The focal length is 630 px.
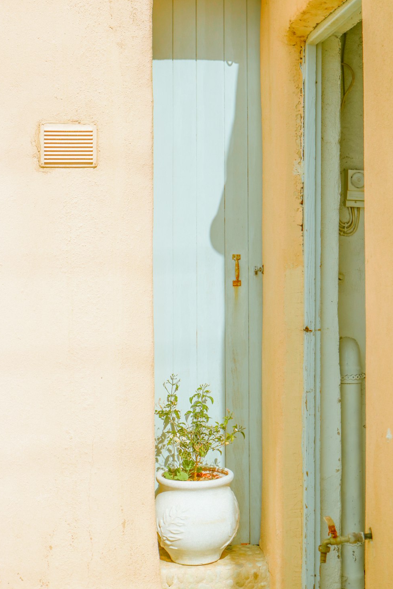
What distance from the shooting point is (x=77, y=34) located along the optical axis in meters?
2.59

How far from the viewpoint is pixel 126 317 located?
2.61m

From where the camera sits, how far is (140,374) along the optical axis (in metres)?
2.61

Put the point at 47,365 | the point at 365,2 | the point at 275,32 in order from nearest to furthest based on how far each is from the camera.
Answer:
the point at 365,2 → the point at 47,365 → the point at 275,32

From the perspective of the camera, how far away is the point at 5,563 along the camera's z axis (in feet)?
8.19

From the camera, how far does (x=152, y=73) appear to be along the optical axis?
2836 mm

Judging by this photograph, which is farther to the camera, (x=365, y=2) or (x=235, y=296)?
(x=235, y=296)

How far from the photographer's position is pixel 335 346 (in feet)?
9.86

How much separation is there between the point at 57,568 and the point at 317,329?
1.51m

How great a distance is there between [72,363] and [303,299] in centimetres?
111

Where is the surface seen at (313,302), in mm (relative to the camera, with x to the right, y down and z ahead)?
(545, 38, 2933)

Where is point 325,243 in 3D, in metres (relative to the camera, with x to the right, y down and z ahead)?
(0.62, -0.24, 2.99)

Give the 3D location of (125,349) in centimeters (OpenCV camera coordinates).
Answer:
(-30, 23, 260)

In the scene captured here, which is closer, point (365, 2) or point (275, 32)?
point (365, 2)

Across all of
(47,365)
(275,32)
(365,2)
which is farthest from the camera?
(275,32)

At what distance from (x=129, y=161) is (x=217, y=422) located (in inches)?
55.5

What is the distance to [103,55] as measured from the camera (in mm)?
2600

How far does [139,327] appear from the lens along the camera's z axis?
262 cm

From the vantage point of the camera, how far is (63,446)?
8.40 feet

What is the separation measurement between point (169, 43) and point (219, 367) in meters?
1.71

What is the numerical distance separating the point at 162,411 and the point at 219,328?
52cm

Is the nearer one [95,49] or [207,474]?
[95,49]

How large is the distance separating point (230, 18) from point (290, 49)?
54 centimetres
